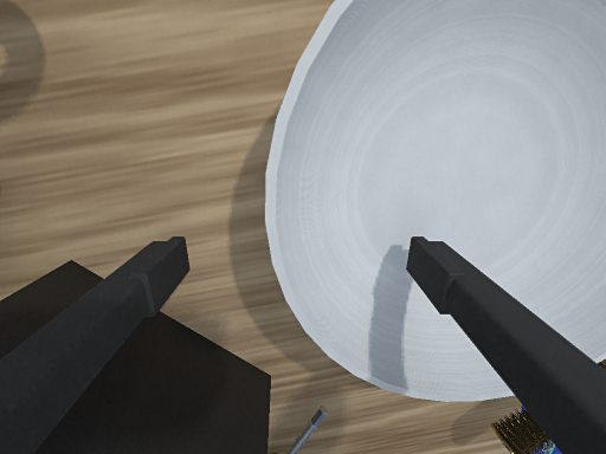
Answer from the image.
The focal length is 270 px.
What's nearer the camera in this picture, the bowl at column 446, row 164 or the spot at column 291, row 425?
the bowl at column 446, row 164
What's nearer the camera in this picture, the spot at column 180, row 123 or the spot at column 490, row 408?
the spot at column 180, row 123
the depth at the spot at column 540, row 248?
roughly 122 millimeters
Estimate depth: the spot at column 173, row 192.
roughly 110 millimeters
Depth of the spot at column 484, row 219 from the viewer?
roughly 119 millimeters
